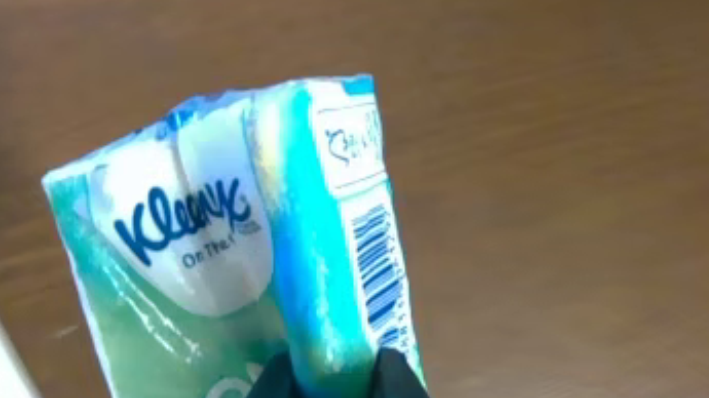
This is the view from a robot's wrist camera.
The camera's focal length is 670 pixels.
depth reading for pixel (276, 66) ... 262 mm
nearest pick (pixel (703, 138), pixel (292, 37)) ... pixel (292, 37)
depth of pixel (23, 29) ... 238 mm
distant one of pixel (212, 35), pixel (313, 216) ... pixel (212, 35)
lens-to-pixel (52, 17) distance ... 242 mm
